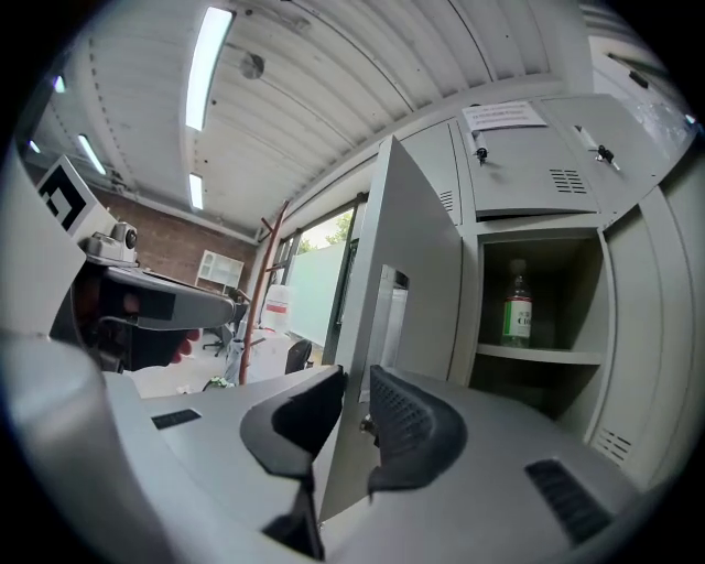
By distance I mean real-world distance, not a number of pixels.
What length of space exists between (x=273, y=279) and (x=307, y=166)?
2624mm

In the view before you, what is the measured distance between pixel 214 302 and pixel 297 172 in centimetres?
266.2

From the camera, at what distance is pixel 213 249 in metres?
3.424

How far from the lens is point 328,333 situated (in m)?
1.610

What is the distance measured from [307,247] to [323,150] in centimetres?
161.4

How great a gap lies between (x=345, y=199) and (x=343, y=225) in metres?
0.353

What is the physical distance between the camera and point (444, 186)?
1.177 ft

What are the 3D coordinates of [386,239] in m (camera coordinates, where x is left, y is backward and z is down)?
(-0.023, -0.130, -0.036)

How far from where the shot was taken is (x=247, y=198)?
2736mm

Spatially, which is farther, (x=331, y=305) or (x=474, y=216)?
(x=331, y=305)

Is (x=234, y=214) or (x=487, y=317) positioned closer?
(x=487, y=317)

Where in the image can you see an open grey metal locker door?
[409,277]

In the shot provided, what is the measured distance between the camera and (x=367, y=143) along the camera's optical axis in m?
1.416

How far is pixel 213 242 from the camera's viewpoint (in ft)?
11.221

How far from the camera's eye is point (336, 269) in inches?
80.12

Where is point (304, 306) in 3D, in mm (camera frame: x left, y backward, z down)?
(775, -2406, 330)

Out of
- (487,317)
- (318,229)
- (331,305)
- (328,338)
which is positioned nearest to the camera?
(487,317)

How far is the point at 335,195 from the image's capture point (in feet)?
6.812
